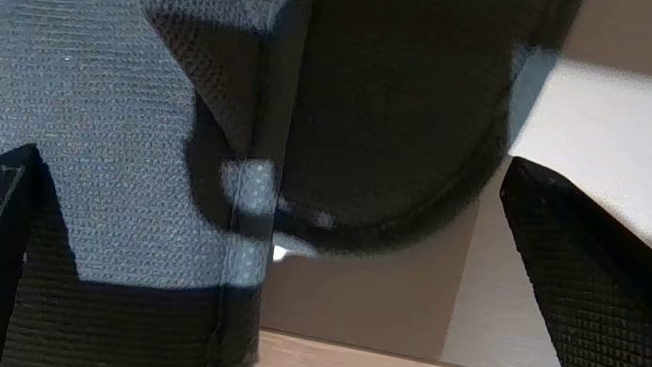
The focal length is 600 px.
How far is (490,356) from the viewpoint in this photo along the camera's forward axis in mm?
224

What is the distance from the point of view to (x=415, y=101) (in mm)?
149

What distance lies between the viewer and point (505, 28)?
14.8 cm

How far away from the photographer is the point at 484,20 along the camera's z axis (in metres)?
0.15

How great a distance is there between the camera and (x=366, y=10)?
0.15 m

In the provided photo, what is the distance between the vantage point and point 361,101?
0.15m

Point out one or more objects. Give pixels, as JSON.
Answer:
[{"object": "slippers", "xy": [151, 138]}]

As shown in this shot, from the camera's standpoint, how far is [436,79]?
14.9cm

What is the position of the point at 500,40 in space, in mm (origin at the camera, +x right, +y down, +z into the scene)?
(39, -33, 148)

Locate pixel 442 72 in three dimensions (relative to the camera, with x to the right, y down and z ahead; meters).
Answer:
(0.027, -0.026, 0.149)

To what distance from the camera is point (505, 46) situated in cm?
14.8
